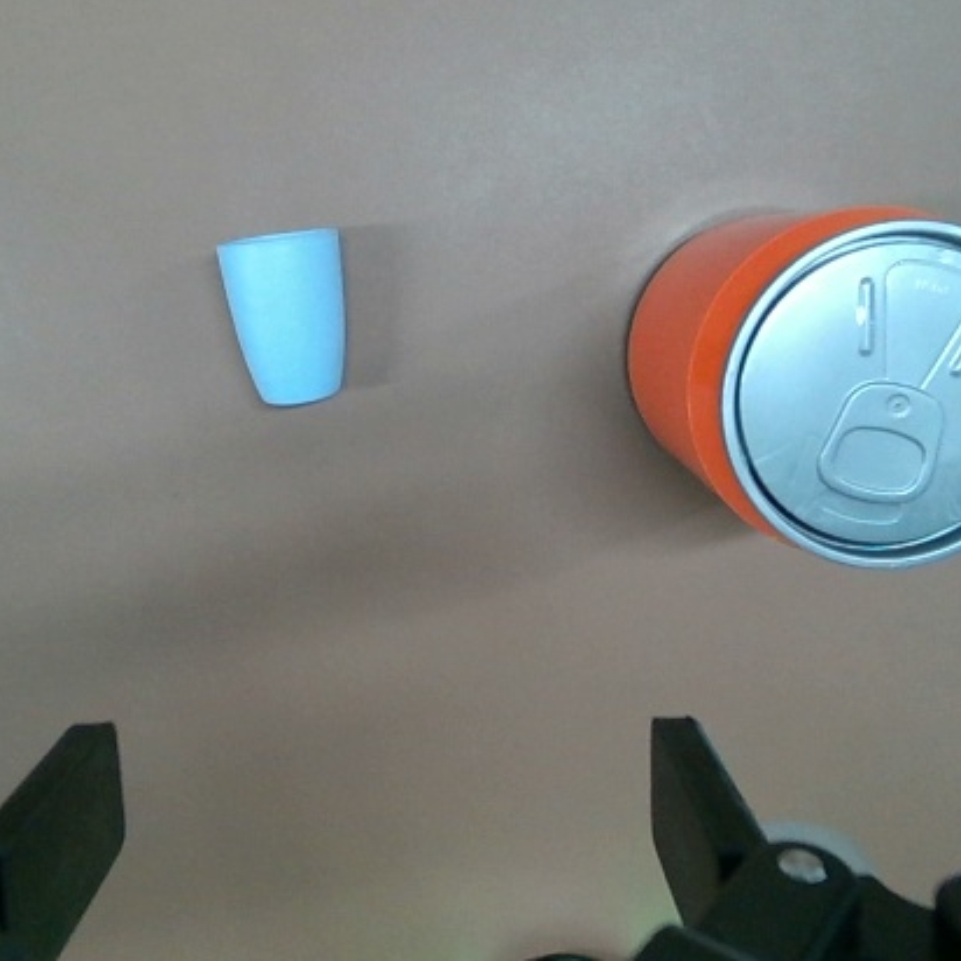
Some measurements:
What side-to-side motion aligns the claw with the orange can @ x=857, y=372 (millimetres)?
208 to the right
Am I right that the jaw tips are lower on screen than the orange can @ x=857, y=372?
yes
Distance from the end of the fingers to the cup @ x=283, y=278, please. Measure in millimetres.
424
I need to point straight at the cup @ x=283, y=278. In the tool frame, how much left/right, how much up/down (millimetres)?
86 to the left, 91 up
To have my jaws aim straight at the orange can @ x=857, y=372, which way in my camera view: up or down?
up
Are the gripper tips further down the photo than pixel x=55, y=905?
no
